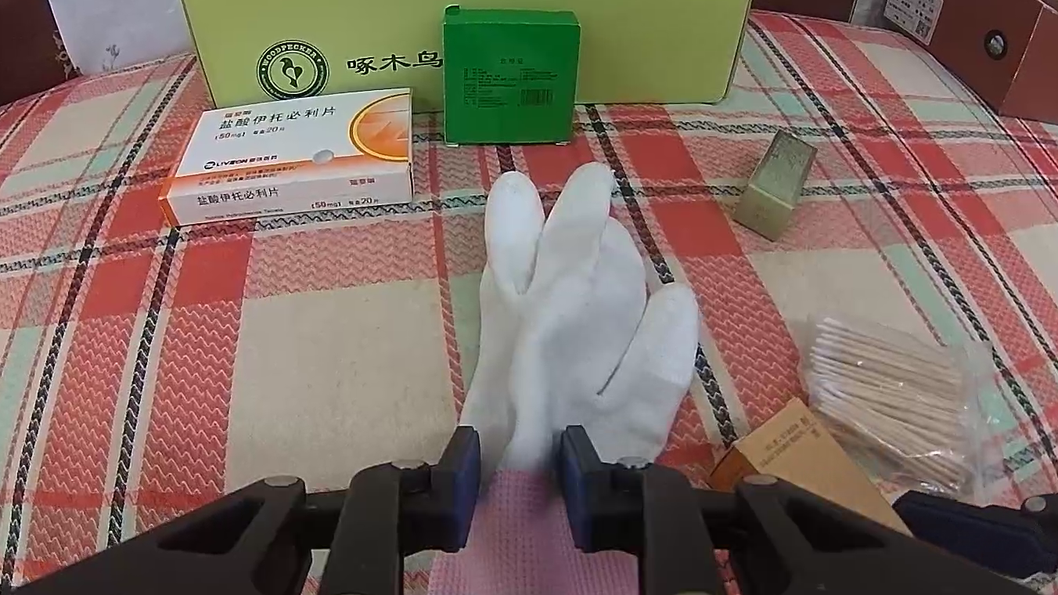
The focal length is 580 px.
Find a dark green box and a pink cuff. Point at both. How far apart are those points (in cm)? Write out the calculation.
Dark green box: pixel (509, 63), depth ≈ 24.0 cm
Pink cuff: pixel (518, 555), depth ≈ 13.6 cm
Difference across the image ≈ 16.7 cm
Depth difference = 24.0 - 13.6 = 10.4 cm
Straight-line distance = √(difference across the image² + depth difference²) = √(16.7² + 10.4²) = 19.7 cm
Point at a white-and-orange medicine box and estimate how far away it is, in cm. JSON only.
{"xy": [326, 152], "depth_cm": 23.1}
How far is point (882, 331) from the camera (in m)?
0.206
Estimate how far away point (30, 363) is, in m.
0.179
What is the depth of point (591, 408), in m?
0.161
